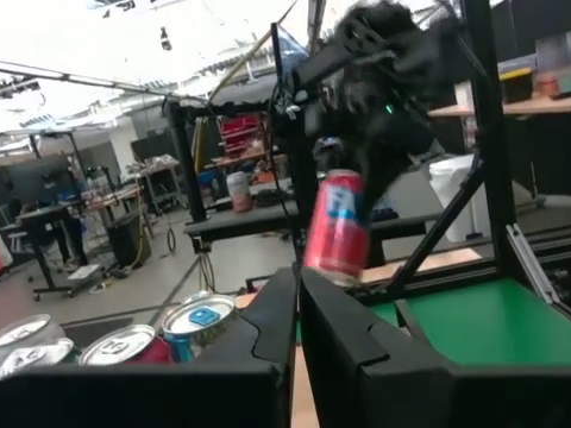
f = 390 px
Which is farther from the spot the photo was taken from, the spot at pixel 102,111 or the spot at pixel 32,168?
The spot at pixel 102,111
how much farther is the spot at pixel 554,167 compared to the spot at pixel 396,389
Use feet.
10.3 ft
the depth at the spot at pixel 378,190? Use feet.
1.4 ft
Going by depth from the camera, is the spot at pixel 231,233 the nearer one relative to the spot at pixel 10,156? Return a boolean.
True
